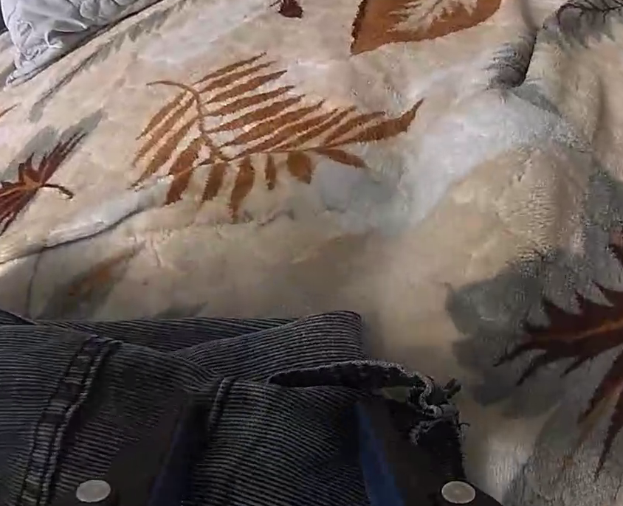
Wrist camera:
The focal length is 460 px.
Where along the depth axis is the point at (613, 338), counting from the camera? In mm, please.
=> Approximately 126 millimetres
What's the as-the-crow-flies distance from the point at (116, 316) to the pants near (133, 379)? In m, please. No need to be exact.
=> Approximately 0.07 metres
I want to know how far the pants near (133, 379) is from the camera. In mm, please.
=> Approximately 113 millimetres
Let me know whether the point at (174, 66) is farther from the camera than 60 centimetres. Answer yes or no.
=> No
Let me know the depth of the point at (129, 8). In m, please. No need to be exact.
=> Approximately 0.39 metres
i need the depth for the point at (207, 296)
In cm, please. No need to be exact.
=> Approximately 17 centimetres
